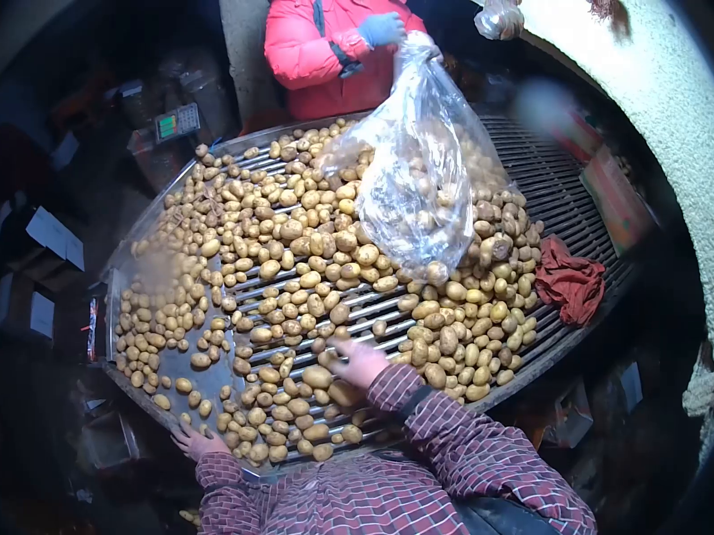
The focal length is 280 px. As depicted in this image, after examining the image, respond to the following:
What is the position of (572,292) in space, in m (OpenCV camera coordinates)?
(0.639, 0.078, 0.624)

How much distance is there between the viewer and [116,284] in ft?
1.948

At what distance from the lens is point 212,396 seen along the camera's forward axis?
1.728 ft

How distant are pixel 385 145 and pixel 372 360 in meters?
0.476

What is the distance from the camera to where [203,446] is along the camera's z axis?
1.371 feet

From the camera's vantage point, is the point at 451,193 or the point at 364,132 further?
the point at 364,132

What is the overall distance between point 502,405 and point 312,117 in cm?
130.5

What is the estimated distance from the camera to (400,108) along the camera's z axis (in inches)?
22.77

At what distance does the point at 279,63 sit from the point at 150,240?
0.641 m

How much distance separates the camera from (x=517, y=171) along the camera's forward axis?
2.971 ft

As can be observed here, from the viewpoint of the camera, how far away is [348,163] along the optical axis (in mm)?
727

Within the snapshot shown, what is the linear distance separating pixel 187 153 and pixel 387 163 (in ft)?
4.207

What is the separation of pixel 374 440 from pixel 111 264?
91.4 cm

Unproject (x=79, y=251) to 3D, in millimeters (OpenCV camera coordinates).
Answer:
(-2103, -109, 1273)

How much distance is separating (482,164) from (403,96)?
1.062 ft

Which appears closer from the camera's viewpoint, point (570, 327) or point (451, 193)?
point (451, 193)

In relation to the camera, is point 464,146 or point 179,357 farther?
point 464,146

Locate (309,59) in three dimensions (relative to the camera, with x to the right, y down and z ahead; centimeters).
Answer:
(-10.5, -49.4, 50.7)

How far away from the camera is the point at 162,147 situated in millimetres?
1056

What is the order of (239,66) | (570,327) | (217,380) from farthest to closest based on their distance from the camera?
1. (239,66)
2. (570,327)
3. (217,380)

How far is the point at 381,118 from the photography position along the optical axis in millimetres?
597

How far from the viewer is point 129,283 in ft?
2.134

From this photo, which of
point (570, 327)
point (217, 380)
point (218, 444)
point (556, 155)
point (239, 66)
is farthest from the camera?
point (239, 66)
